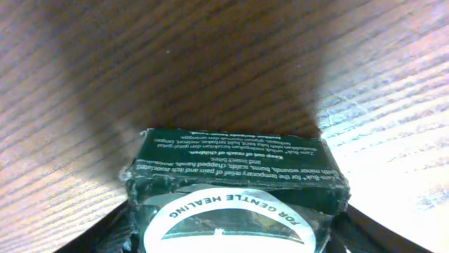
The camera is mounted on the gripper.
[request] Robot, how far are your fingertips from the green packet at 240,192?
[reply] Roughly 0.039 m
